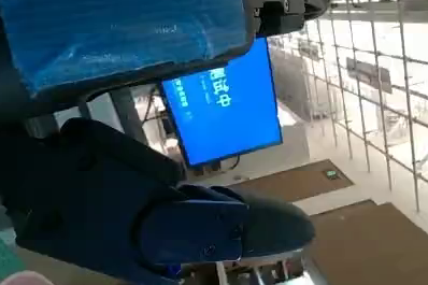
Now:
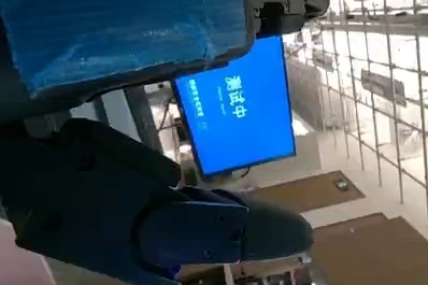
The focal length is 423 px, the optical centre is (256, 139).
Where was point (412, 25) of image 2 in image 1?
[396, 11]
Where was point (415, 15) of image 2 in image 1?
[399, 2]
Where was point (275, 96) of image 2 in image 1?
[260, 84]
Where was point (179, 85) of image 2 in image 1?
hidden
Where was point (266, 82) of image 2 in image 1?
[250, 70]
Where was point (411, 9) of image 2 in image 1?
out of view
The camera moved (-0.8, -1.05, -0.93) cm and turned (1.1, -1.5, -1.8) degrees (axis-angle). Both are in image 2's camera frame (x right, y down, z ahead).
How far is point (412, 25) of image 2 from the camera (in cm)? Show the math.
Same point in image 1: (396, 11)
Lens distortion: small
Corrected for the turn = (396, 11) rotated by (-1.1, 1.5, 1.8) degrees = (411, 23)
Shift in y = 23 - 25 = -2 px, too small to triangulate
Depth ~ 372.0 cm
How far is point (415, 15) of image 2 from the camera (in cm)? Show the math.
Same point in image 1: (399, 2)
Lens distortion: small
Corrected for the turn = (399, 2) rotated by (-1.1, 1.5, 1.8) degrees = (415, 14)
Shift in y = 14 - 15 = -1 px, too small to triangulate
Depth ~ 367.4 cm
